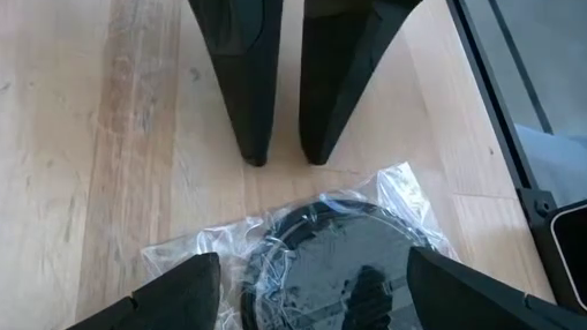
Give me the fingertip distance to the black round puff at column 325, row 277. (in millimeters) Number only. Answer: 18
